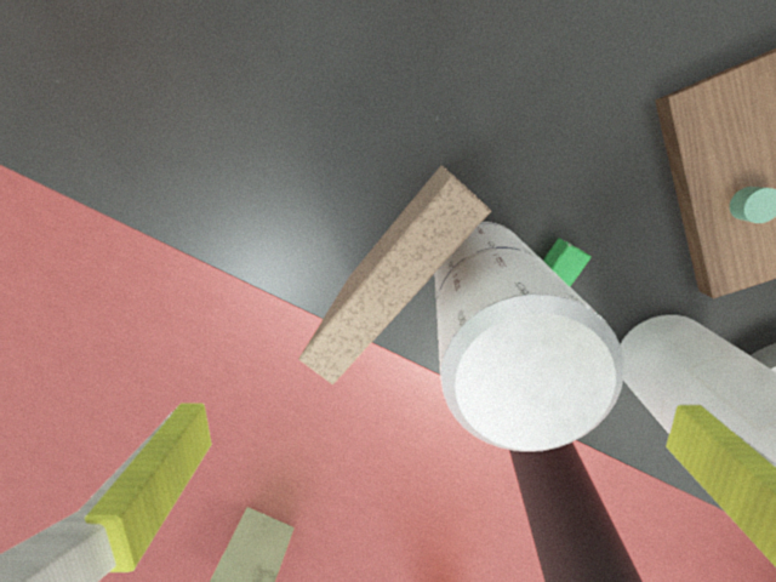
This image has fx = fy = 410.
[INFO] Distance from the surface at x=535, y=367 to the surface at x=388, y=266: 5.6 centimetres
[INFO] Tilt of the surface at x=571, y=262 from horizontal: 0°
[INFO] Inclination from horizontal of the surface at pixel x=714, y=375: 90°
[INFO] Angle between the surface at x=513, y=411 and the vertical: 90°
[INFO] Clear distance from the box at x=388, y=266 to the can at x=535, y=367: 1.2 centimetres
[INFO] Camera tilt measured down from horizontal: 71°
